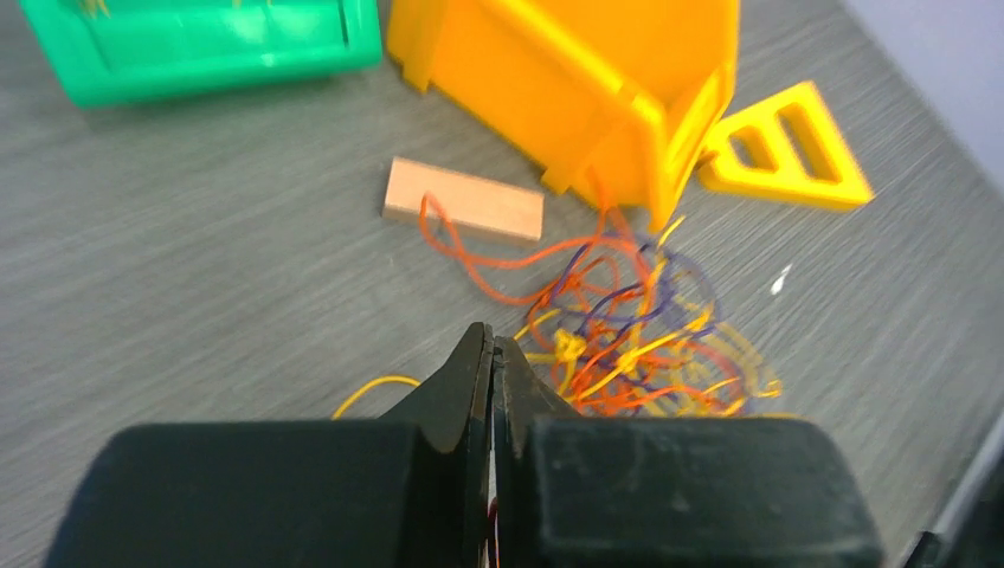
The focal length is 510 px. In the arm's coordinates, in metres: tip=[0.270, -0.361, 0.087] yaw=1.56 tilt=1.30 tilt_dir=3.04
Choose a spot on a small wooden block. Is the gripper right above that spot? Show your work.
Small wooden block: pixel (493, 210)
Going straight down, the gripper lands at: (435, 399)
Gap right in the picture: about 0.020 m
Gap up in the picture: about 0.088 m
Picture right, in the arm's axes = (cos(yaw), sin(yaw)) = (cos(1.56), sin(1.56)) = (0.011, 1.000)
Picture up, in the arm's axes = (-sin(yaw), cos(yaw)) = (-1.000, 0.011)
Move = gap right * picture right + gap up * picture up = 0.020 * (0.011, 1.000) + 0.088 * (-1.000, 0.011) = (-0.088, 0.021) m
Goal = tip + move = (0.270, -0.361) + (-0.088, 0.021) = (0.182, -0.340) m
Length of the move = sqrt((-0.088)^2 + 0.021^2) = 0.090 m
Lined up (within 0.02 m)? 0.090 >= 0.02, so no
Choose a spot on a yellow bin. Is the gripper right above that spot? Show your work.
Yellow bin: pixel (597, 79)
Going straight down, the gripper lands at: (435, 399)
Gap right in the picture: about 0.043 m
Gap up in the picture: about 0.114 m
Picture right, in the arm's axes = (cos(yaw), sin(yaw)) = (cos(1.56), sin(1.56)) = (0.011, 1.000)
Picture up, in the arm's axes = (-sin(yaw), cos(yaw)) = (-1.000, 0.011)
Move = gap right * picture right + gap up * picture up = 0.043 * (0.011, 1.000) + 0.114 * (-1.000, 0.011) = (-0.114, 0.044) m
Goal = tip + move = (0.270, -0.361) + (-0.114, 0.044) = (0.156, -0.317) m
Length of the move = sqrt((-0.114)^2 + 0.044^2) = 0.122 m
Lined up (within 0.02 m)? 0.122 >= 0.02, so no
